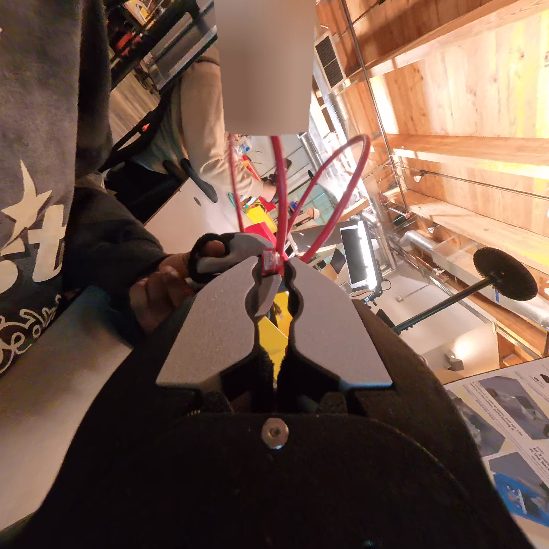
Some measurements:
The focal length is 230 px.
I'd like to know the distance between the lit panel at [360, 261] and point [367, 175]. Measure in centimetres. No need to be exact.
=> 467 cm
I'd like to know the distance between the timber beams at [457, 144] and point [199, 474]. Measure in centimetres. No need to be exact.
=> 425 cm
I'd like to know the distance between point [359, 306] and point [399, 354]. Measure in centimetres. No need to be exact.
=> 2 cm
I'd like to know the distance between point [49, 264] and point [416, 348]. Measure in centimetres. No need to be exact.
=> 550 cm
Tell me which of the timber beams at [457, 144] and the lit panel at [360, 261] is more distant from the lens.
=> the timber beams
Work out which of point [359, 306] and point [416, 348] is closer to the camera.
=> point [359, 306]
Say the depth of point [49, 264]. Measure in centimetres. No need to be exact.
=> 20 cm
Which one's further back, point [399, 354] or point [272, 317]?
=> point [272, 317]
